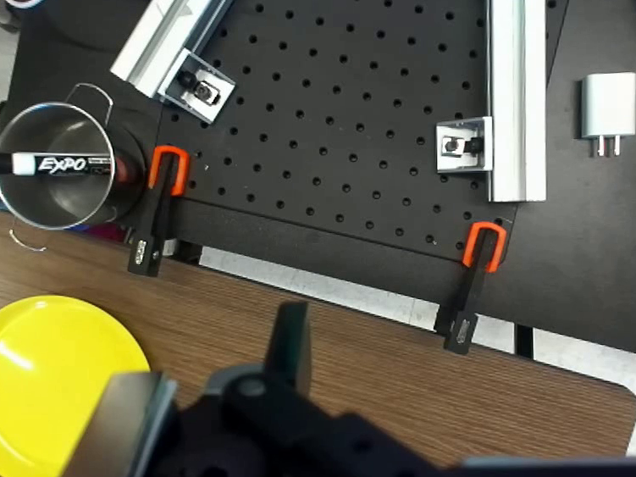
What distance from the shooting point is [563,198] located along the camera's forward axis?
1.641 feet

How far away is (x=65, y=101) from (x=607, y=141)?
1.530 feet

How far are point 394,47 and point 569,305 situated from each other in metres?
0.259

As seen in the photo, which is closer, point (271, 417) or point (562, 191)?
point (271, 417)

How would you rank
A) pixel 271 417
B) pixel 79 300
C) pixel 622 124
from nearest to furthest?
pixel 271 417 → pixel 622 124 → pixel 79 300

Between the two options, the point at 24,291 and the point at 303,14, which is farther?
the point at 24,291

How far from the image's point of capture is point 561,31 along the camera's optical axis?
49.4cm

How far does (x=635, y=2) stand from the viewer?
0.485 m

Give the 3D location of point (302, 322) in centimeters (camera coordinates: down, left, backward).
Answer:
(2.0, 0.3, -14.5)

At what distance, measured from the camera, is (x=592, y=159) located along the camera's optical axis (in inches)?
19.49

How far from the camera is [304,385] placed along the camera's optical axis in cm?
14.0

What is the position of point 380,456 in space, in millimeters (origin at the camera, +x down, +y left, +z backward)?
(31, -9, -88)

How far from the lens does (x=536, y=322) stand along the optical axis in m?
0.503

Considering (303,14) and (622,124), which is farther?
(303,14)

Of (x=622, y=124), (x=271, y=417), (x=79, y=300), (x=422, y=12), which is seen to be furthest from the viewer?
(x=79, y=300)

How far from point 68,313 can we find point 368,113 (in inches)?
12.82

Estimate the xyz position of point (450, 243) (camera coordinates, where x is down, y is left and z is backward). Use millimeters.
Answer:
(4, -110, -508)

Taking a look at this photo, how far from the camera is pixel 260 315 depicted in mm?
563

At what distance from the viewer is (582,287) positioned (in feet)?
1.636

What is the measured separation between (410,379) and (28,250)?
366 millimetres

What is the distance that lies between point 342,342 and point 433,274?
105mm

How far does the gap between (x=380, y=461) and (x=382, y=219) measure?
43.7 centimetres

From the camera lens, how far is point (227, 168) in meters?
0.541
